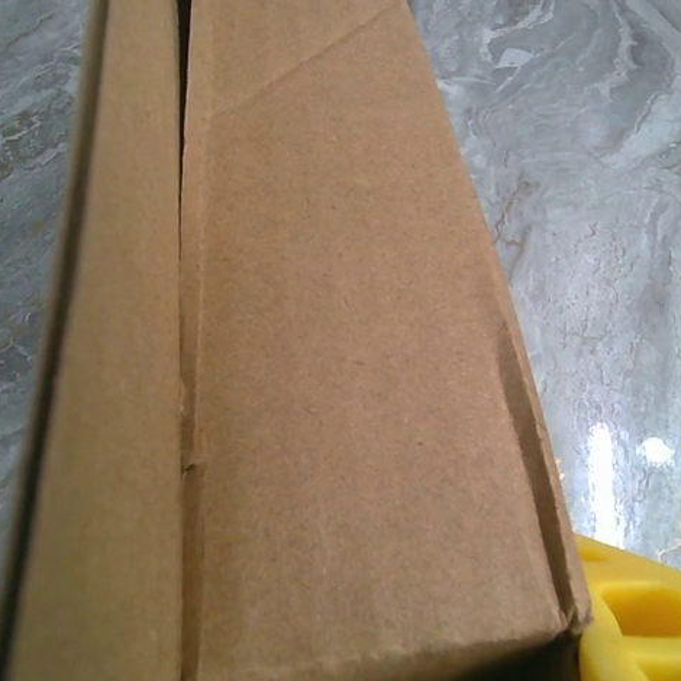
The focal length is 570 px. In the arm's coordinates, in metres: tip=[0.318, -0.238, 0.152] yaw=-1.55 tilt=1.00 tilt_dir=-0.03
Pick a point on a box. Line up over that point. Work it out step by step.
Box: pixel (290, 486)
Going straight down, the gripper lands at: (371, 562)
Offset right in the image ≈ -0.012 m
Offset up in the image ≈ 0.001 m
Image right, in the arm's axes = (cos(yaw), sin(yaw)) = (cos(-1.55), sin(-1.55)) = (0.021, -1.000)
Image up, in the arm's axes = (-sin(yaw), cos(yaw)) = (1.000, 0.021)
Move = offset right × image right + offset up × image up = -0.012 × (0.021, -1.000) + 0.001 × (1.000, 0.021) = (0.001, 0.012) m
Target = tip + move = (0.318, -0.238) + (0.001, 0.012) = (0.319, -0.226) m
Distance to move = √(0.001² + 0.012²) = 0.012 m
Already lined up (within 0.02 m)? 0.012 < 0.02, so yes
